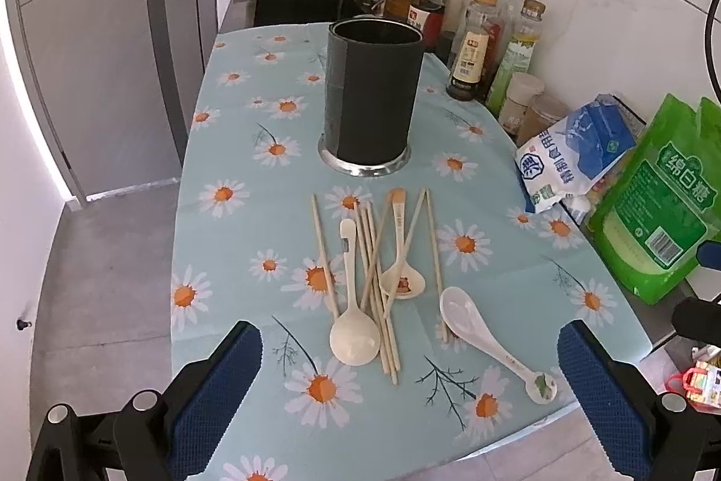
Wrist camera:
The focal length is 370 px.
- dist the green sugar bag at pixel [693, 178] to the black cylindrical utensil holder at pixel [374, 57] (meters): 0.357
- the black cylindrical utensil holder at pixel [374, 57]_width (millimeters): 100
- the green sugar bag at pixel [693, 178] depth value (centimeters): 30.5
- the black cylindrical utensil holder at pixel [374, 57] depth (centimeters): 33.3
